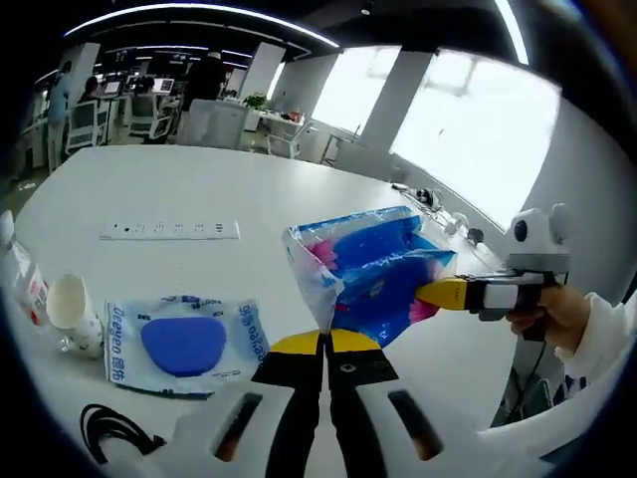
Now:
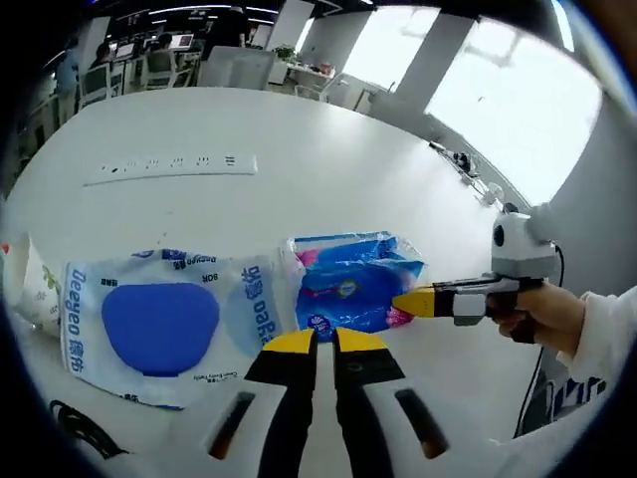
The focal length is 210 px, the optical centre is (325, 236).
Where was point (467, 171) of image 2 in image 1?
[430, 206]
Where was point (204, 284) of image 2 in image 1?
[214, 317]
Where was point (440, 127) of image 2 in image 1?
[404, 165]
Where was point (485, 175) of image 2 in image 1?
[449, 206]
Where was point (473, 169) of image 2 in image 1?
[436, 203]
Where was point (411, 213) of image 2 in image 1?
hidden
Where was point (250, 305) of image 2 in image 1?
[246, 329]
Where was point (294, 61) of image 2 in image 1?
[266, 109]
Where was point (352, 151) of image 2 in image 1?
[315, 209]
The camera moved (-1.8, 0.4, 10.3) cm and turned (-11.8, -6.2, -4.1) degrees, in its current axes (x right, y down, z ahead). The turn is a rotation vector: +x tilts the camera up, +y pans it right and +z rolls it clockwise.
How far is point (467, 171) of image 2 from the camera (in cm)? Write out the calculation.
Same point in image 1: (430, 206)
Lens distortion: too large to triangulate
Estimated depth ≈ 109.3 cm
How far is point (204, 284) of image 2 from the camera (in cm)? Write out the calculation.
Same point in image 1: (214, 317)
Lens distortion: too large to triangulate
Estimated depth ≈ 15.0 cm
